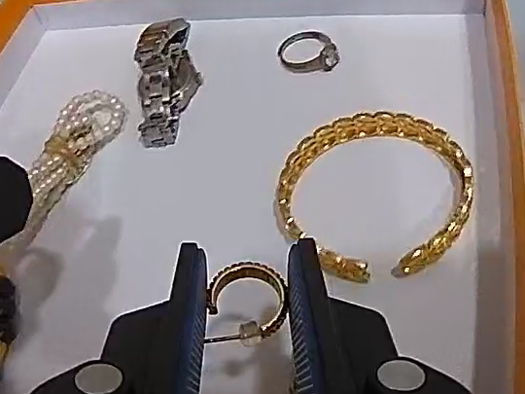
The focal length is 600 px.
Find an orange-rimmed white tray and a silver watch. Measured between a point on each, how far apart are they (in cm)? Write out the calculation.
Orange-rimmed white tray: at (418, 20), depth: about 22.4 cm
Silver watch: at (170, 78), depth: about 22.5 cm
Difference in the image plane: about 9.7 cm
Depth difference = 22.5 - 22.4 = 0.1 cm
Distance = sqrt(difference in the image plane^2 + depth difference^2) = sqrt(9.7^2 + 0.1^2) = 9.7 cm
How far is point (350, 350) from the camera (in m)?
0.086
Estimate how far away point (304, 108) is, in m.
0.209
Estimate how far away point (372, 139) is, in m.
0.193
